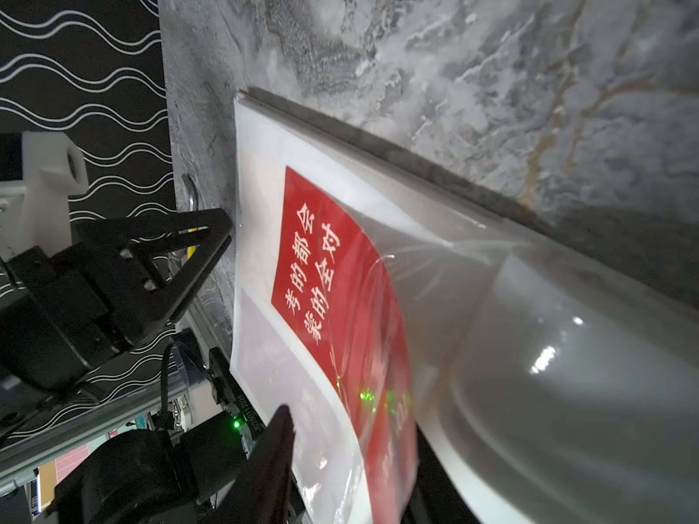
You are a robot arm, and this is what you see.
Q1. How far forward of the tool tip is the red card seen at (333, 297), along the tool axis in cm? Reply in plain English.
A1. Approx. 5.5 cm.

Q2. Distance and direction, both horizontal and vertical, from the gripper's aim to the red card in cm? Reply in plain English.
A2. Move 0.5 cm left and 0.9 cm up to align with the red card.

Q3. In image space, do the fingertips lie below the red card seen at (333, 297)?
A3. Yes.

